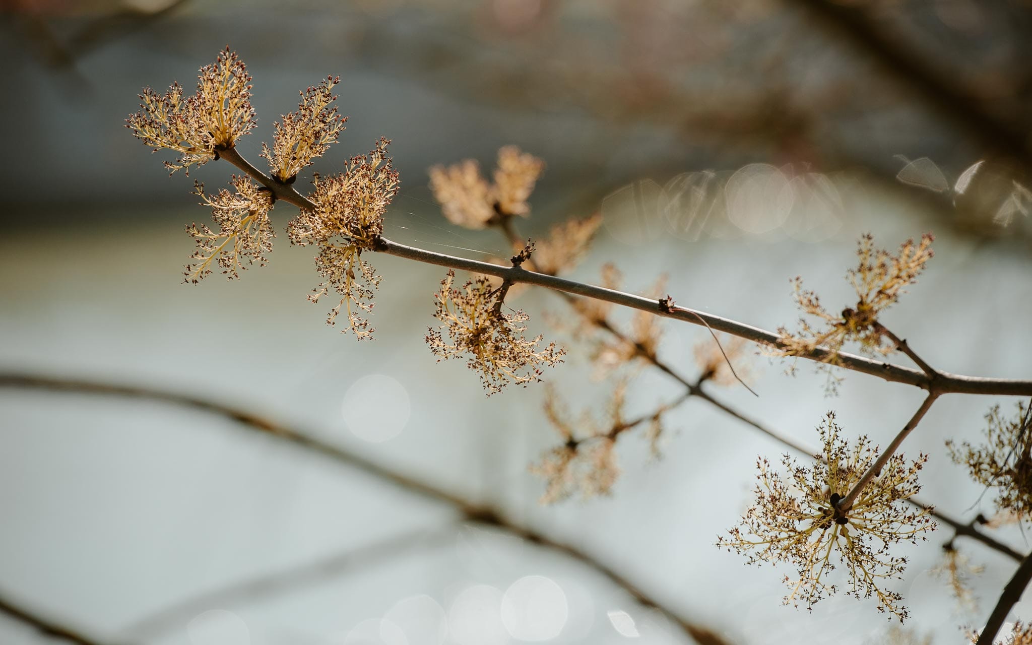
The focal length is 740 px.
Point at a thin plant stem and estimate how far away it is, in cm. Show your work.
Position in the image: (888, 452)
Opposite edges: (842, 509), (936, 393)
Span in the image = √((936 − 842)² + (509 − 393)²) = 149 px
Physical span ≈ 5.8 cm
Depth = focal length × physical span / span in the image = 740 × 5.8 / 149 = 28.8 cm
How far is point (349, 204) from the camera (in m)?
0.298
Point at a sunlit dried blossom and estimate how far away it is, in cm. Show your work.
Position in the image: (833, 528)
Opposite edges: (717, 539), (928, 512)
Span in the image = √((928 − 717)² + (539 − 512)²) = 213 px
Physical span ≈ 8.8 cm
Depth = focal length × physical span / span in the image = 740 × 8.8 / 213 = 30.6 cm
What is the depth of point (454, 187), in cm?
40.7
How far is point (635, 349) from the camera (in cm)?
43.8
